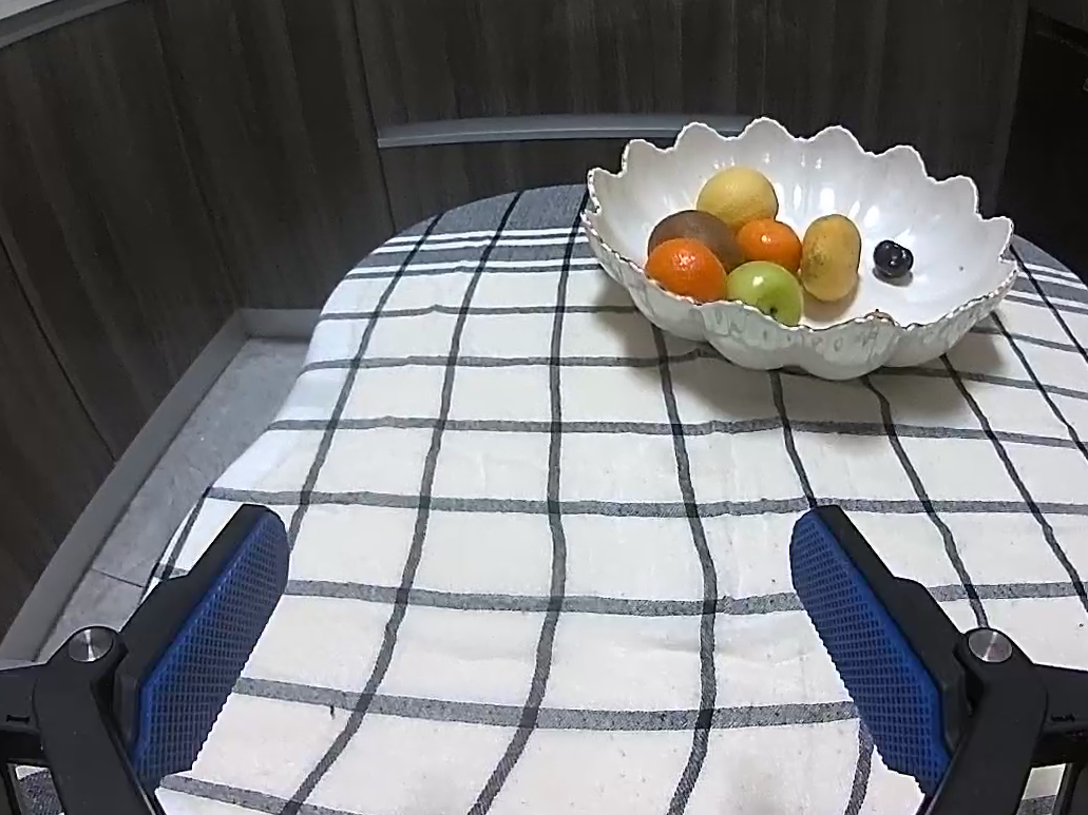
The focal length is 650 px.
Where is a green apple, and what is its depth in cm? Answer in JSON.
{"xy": [766, 287], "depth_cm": 33.8}
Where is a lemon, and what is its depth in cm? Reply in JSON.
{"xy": [743, 196], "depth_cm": 42.2}
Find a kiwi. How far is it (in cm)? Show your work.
Location: (695, 226)
Opposite edges: (655, 228), (736, 245)
Size in pixels = √((736 − 655)² + (245 − 228)²) = 83 px
Physical size ≈ 5.1 cm
Depth = focal length × physical size / size in pixels = 650 × 5.1 / 83 = 39.9 cm
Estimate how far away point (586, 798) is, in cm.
17.5
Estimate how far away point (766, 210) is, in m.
0.423
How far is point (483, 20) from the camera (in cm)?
83.8
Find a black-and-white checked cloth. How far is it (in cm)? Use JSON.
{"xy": [537, 724], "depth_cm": 20.1}
